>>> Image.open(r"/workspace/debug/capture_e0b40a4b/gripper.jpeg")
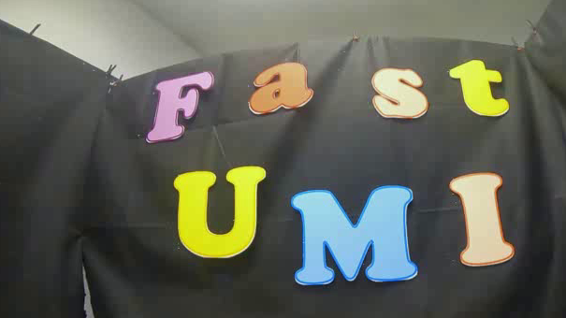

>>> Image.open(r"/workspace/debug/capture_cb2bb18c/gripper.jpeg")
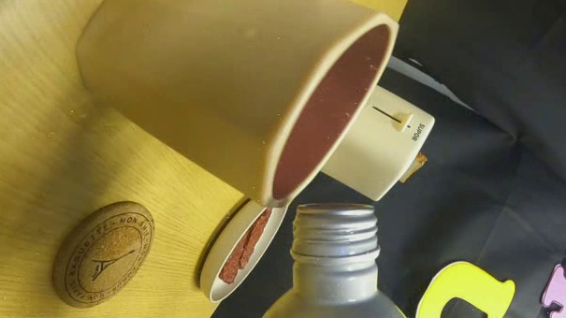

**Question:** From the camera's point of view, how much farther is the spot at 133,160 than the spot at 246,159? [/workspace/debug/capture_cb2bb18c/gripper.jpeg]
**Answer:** 93 mm

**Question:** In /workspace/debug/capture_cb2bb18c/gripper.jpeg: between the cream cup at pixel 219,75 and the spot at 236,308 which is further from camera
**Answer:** the spot at 236,308

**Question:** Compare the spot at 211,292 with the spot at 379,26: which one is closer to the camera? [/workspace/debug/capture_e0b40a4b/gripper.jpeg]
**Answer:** the spot at 211,292

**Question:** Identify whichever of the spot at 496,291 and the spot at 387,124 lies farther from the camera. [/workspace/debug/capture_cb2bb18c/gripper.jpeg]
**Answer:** the spot at 496,291

